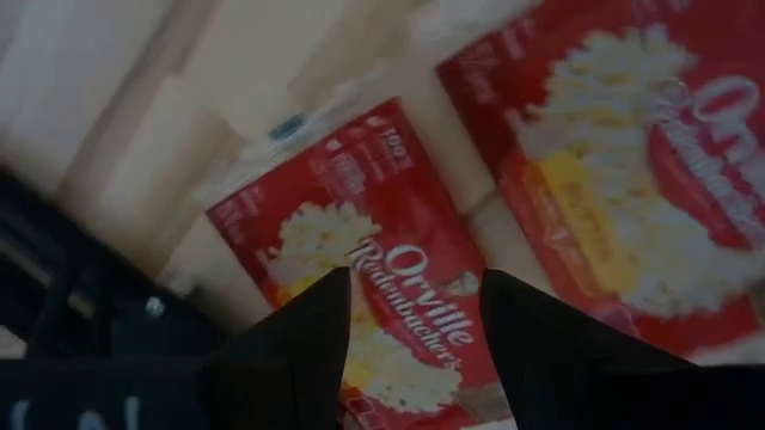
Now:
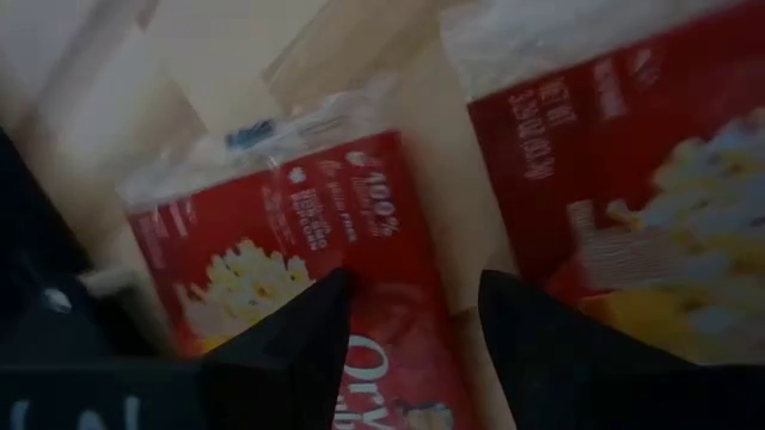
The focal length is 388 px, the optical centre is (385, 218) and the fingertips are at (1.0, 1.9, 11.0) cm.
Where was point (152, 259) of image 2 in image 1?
[232, 238]
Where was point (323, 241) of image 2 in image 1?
[361, 186]
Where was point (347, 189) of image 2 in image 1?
[371, 144]
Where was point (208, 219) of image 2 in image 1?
[273, 194]
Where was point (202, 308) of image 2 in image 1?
[279, 264]
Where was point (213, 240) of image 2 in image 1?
[280, 209]
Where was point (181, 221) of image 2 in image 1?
[251, 201]
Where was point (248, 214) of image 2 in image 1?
[303, 182]
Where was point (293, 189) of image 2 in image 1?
[332, 155]
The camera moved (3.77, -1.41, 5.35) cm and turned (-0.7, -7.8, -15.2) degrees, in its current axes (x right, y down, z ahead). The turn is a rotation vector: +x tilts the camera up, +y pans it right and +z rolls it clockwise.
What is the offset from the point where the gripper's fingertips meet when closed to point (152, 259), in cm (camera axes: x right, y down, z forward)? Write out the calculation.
In image 1: (232, 238)
Lens distortion: small
Without the rotation = (232, 238) rotated by (0.7, 7.8, 15.2) degrees = (290, 200)
Shift in x = 290 - 152 = 138 px
Pixels from centre = 290 - 385 = -95 px
Depth = (focal length * move right - pixels from centre * move ahead) / shift = (388 * 3.77 - (-95) * 5.35) / 138 = (1462.76 - (-508.25)) / 138 = 1971.01 / 138 = 14.3 cm
Right of the camera = (x - centre x) * depth / focal length = (152 - 385) * 14.3 / 388 = -8.6 cm
Down from the camera = (y - centre y) * depth / focal length = (259 - 218) * 14.3 / 388 = 1.5 cm
From the fingertips = (right, down, depth) - fingertips = (-8.6, 1.5, 14.3) - (1.0, 1.9, 11.0) = (-9.6, -0.4, 3.3) cm
Is that point where the fingertips would close? no
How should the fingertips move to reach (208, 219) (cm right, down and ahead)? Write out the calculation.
In image 1: (273, 194)
Lens distortion: small
Without the rotation = (273, 194) rotated by (0.7, 7.8, 15.2) degrees = (338, 169)
Shift in x = 338 - 208 = 130 px
Pixels from centre = 338 - 385 = -47 px
Depth = (focal length * move right - pixels from centre * move ahead) / shift = (388 * 3.77 - (-47) * 5.35) / 130 = (1462.76 - (-251.45)) / 130 = 1714.21 / 130 = 13.2 cm
Right of the camera = (x - centre x) * depth / focal length = (208 - 385) * 13.2 / 388 = -6.0 cm
Down from the camera = (y - centre y) * depth / focal length = (219 - 218) * 13.2 / 388 = 0.0 cm
From the fingertips = (right, down, depth) - fingertips = (-6.0, 0.0, 13.2) - (1.0, 1.9, 11.0) = (-7.0, -1.9, 2.2) cm
Is that point where the fingertips would close? no
